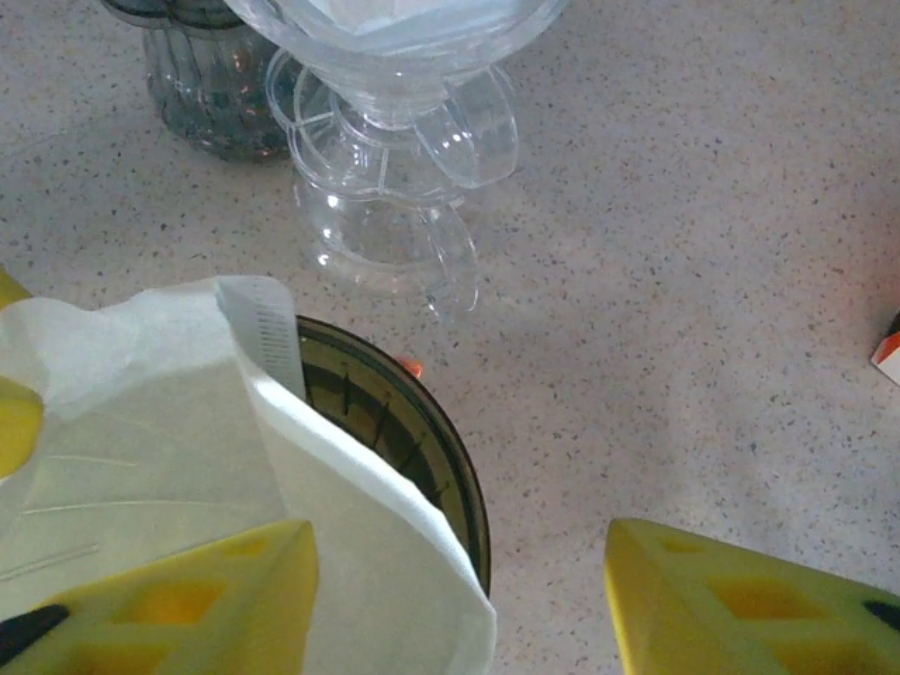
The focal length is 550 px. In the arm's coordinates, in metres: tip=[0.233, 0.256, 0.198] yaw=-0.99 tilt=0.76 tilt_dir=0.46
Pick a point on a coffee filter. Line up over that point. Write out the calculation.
Coffee filter: pixel (155, 407)
Spot straight below the gripper: (452, 543)
Error right in the image ~ -0.064 m
Error up in the image ~ 0.028 m
Image right, in the arm's axes = (cos(yaw), sin(yaw)) = (cos(-0.99), sin(-0.99)) = (0.549, -0.836)
Image up, in the arm's axes = (-sin(yaw), cos(yaw)) = (0.836, 0.549)
Move = error right * image right + error up * image up = -0.064 * (0.549, -0.836) + 0.028 * (0.836, 0.549) = (-0.012, 0.069) m
New position = tip + move = (0.233, 0.256) + (-0.012, 0.069) = (0.221, 0.325) m
Distance to move = sqrt((-0.012)**2 + 0.069**2) = 0.070 m
Lined up already (within 0.02 m)? 0.070 >= 0.02, so no
